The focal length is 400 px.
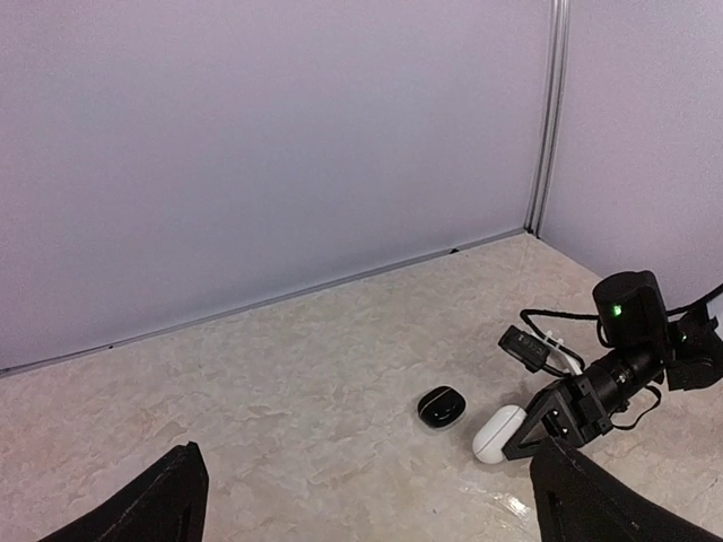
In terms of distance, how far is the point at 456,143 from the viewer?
69.9 centimetres

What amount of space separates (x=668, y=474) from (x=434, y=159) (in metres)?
0.615

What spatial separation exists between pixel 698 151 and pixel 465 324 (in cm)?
52.6

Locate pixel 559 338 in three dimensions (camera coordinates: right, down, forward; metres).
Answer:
(0.299, 0.100, 0.551)

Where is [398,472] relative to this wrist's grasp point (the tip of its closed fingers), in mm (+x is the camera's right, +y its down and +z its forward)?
(36, 156, 282)

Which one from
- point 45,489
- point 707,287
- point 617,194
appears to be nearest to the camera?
point 45,489

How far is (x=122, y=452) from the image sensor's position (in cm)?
37.4

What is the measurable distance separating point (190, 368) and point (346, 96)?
1.484 ft

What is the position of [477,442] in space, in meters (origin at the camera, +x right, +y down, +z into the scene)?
(0.115, 0.171, 0.365)

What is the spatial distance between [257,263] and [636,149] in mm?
730

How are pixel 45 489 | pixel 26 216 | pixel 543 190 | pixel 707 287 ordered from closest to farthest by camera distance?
pixel 45 489 → pixel 26 216 → pixel 707 287 → pixel 543 190

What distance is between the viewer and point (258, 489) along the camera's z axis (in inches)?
13.97

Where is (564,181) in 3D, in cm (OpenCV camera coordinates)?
(45.2, -20.4, 80.3)

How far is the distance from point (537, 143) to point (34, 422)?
1049 mm

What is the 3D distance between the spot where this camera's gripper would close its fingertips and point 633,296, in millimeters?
341

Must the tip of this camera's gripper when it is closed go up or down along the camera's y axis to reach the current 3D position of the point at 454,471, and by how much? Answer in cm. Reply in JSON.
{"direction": "down", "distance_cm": 15.8}

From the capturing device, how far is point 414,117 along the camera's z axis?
63.4cm

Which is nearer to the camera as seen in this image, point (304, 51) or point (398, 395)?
point (398, 395)

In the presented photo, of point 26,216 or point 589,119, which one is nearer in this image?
point 26,216

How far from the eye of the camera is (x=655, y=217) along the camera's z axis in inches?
24.34

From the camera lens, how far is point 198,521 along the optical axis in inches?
3.52

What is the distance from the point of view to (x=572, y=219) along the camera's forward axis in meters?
0.812

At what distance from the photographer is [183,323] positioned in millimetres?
608

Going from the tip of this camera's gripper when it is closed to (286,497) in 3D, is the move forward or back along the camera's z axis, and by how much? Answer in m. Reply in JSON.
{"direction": "forward", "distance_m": 0.256}

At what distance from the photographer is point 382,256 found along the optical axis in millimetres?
743

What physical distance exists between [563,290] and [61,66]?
0.847 metres

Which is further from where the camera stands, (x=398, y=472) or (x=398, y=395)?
(x=398, y=395)
